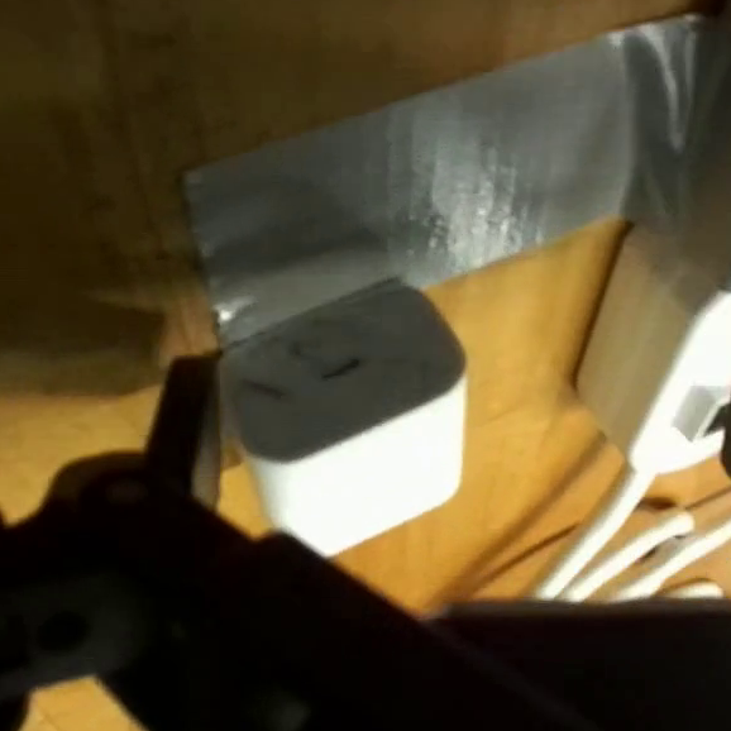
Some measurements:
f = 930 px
<question>For my lab report, what is the width of the white power adapter at pixel (347, 381)?</question>
<answer>39 mm</answer>
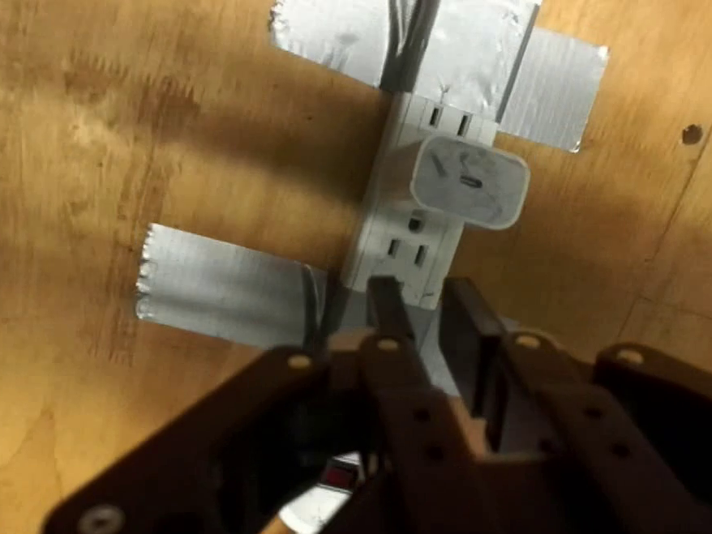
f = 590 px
<question>For my lab report, what is the width of the white charger block at pixel (447, 173)?</question>
<answer>26 mm</answer>
